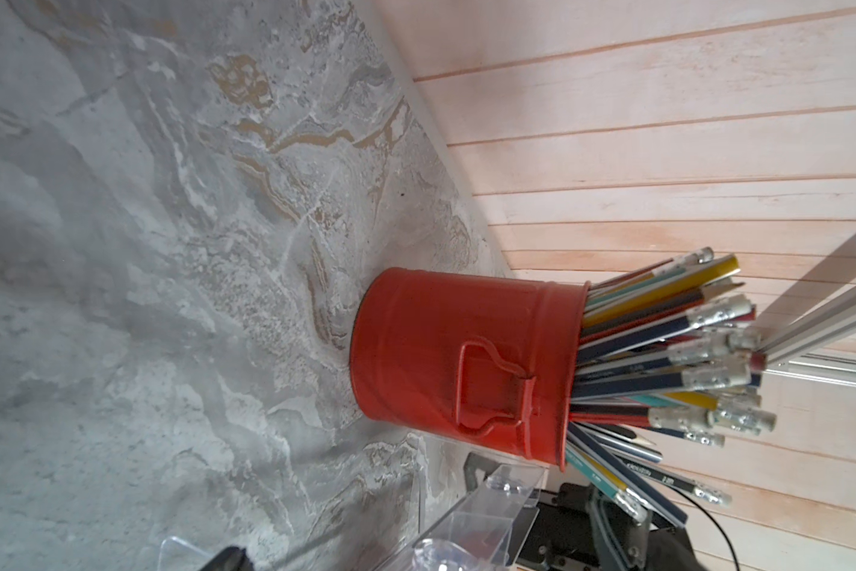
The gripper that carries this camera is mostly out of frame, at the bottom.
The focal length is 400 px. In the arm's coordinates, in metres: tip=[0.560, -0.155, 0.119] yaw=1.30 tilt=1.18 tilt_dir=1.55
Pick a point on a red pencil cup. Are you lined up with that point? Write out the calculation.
Red pencil cup: at (462, 361)
Where the gripper would land if it went straight down: (156, 472)
Offset right in the picture ≈ 0.094 m
Offset up in the picture ≈ 0.017 m
Picture right, in the arm's axes = (cos(yaw), sin(yaw)) = (cos(1.30), sin(1.30)) = (0.267, 0.964)
Picture up, in the arm's axes = (-sin(yaw), cos(yaw)) = (-0.964, 0.267)
Move = offset right × picture right + offset up × picture up = 0.094 × (0.267, 0.964) + 0.017 × (-0.964, 0.267) = (0.009, 0.095) m
Target = tip + move = (0.560, -0.155) + (0.009, 0.095) = (0.569, -0.060) m
Length of the move = √(0.009² + 0.095²) = 0.095 m
Lined up (within 0.02 m)? 0.095 ≥ 0.02, so no
